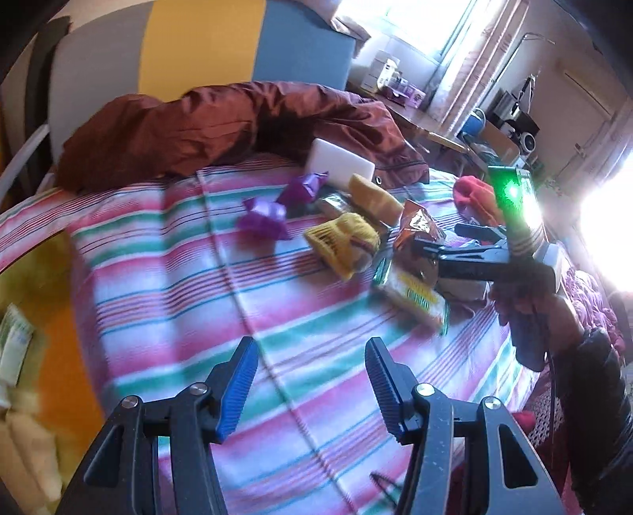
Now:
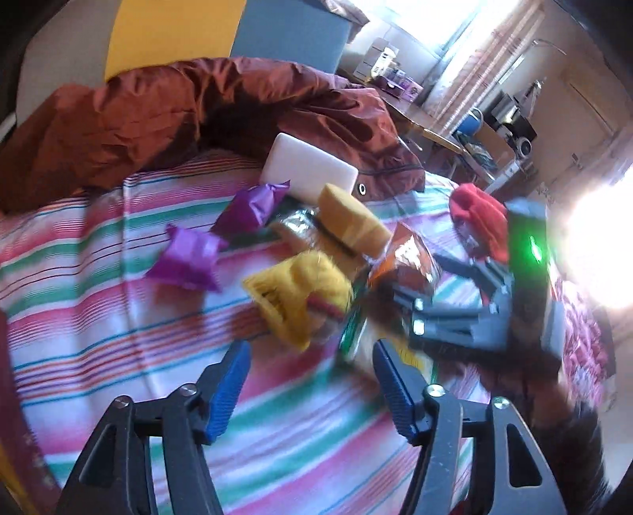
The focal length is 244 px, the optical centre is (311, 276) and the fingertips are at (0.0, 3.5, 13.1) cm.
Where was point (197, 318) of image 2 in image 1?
[270, 259]
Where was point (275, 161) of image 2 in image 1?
[315, 158]
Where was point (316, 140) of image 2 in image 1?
[342, 143]
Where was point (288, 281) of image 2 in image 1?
[336, 228]
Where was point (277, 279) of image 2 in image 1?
[329, 228]
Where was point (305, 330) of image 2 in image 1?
[350, 262]
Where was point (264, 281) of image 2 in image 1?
[320, 229]
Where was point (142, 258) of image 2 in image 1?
[224, 221]
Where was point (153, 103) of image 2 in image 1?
[225, 113]
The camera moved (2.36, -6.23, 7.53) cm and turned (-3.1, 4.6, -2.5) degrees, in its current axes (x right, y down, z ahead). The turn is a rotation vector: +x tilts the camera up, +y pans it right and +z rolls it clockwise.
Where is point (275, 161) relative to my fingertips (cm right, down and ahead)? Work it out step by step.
Match in image 1: (315, 158)
Lens distortion: too large to triangulate
Estimated depth ~ 21.1 cm
Right of the camera ~ -3.4 cm
Down from the camera ~ -10.9 cm
From the fingertips = (right, down, depth) - fingertips = (-3.4, -10.9, 21.1) - (0.0, 3.5, 13.1) = (-3.4, -14.4, 8.0) cm
Would closing now pinch that exact spot? no
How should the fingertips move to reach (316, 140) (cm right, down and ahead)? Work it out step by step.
Match in image 1: (342, 143)
Lens distortion: too large to triangulate
Estimated depth ~ 24.8 cm
Right of the camera ~ 0.6 cm
Down from the camera ~ -15.6 cm
From the fingertips = (right, down, depth) - fingertips = (0.6, -15.6, 24.8) - (0.0, 3.5, 13.1) = (0.6, -19.1, 11.7) cm
Would closing now pinch that exact spot? no
